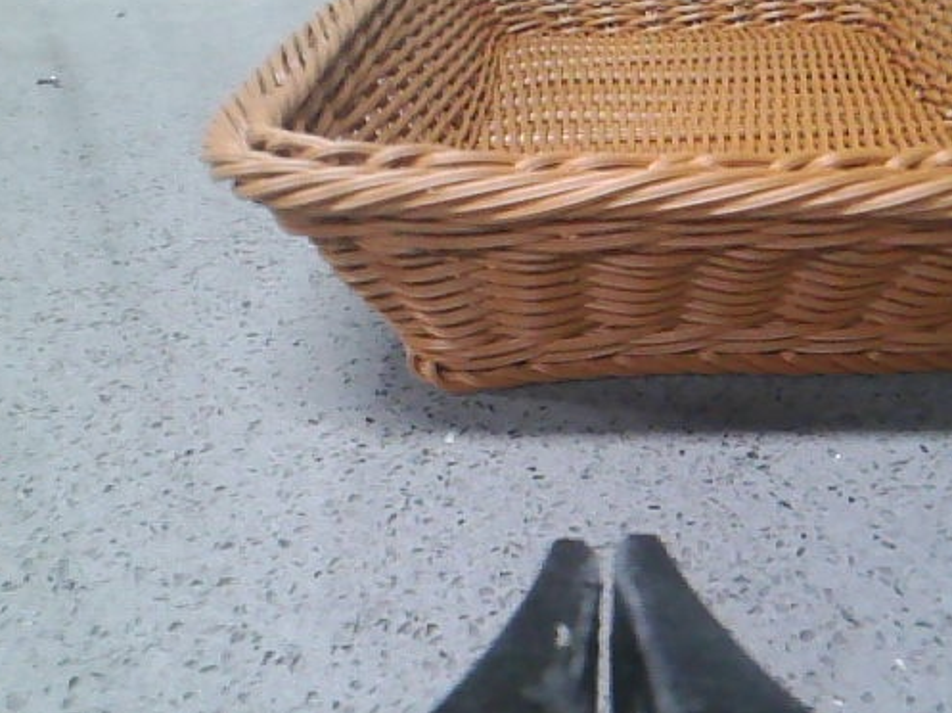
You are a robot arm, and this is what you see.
Operator: How far forward of the tool tip is the brown wicker basket seen at (753, 246), along the tool axis?
Robot: Roughly 0.084 m.
Operator: Is the gripper more to the left than the brown wicker basket seen at (753, 246) is?
Robot: Yes.
Operator: My hand camera: how far up or down to the brown wicker basket seen at (753, 246) from my aim?
Robot: 0.032 m up.
